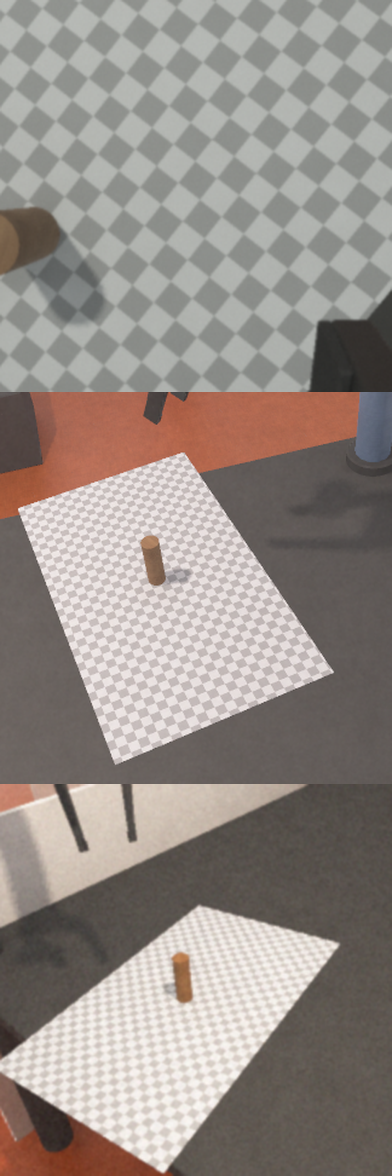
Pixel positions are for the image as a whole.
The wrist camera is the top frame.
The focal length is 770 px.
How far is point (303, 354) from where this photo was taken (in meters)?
0.40

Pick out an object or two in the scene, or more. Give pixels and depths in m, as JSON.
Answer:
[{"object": "cylinder", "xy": [5, 239], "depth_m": 0.317}]

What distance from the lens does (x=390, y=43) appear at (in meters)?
0.40

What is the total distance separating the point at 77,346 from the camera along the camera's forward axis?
1.317ft

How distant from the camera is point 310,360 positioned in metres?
0.40

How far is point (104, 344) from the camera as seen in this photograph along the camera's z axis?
40.1 centimetres

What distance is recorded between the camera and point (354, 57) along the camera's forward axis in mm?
396

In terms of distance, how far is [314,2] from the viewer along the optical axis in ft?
1.30
